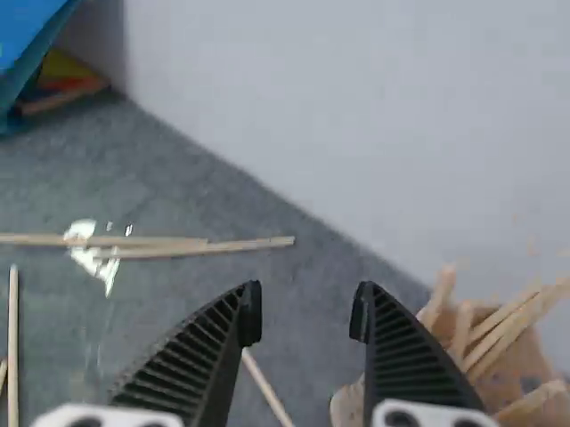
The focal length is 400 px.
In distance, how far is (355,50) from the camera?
31.5 cm

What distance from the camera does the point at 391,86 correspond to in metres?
0.316

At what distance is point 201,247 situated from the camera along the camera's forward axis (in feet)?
1.311

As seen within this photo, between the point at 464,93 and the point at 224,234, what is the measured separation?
0.250 m

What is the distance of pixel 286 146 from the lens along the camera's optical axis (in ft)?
1.350

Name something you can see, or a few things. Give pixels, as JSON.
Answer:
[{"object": "basket", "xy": [499, 356]}]

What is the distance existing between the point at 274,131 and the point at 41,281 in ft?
0.824

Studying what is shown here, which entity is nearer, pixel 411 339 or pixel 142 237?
pixel 411 339

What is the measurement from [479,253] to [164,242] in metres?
0.290

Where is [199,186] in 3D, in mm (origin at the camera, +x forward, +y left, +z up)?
(449, 89, 25)

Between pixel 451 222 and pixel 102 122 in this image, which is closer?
pixel 451 222

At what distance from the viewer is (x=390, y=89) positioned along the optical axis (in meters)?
0.317

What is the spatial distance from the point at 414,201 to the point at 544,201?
0.098 m

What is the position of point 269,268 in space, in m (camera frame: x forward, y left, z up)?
(0.401, 0.011, -0.059)

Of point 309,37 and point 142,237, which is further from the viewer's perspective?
point 142,237

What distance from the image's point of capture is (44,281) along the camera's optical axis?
348mm

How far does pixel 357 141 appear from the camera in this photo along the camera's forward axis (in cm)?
36.2

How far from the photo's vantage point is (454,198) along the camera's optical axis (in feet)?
1.117
